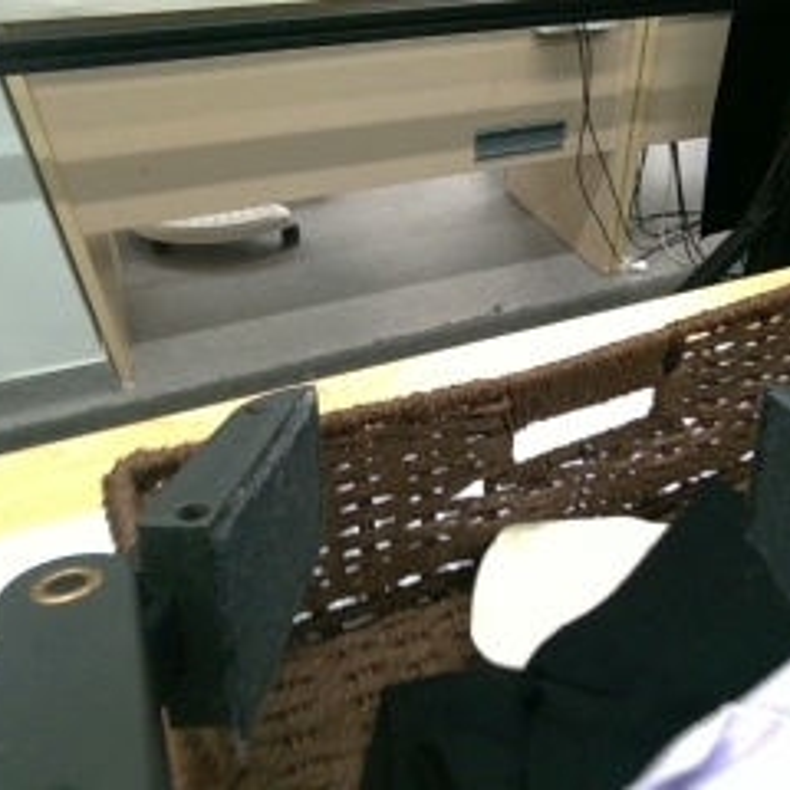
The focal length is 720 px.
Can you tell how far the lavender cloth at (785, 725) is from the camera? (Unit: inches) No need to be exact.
About 9 in
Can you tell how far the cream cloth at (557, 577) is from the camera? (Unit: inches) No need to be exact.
About 12 in
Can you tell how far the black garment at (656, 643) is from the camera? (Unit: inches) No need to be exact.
About 11 in
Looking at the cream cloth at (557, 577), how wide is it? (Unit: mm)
About 49 mm
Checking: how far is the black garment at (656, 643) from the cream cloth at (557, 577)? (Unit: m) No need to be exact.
About 0.05 m
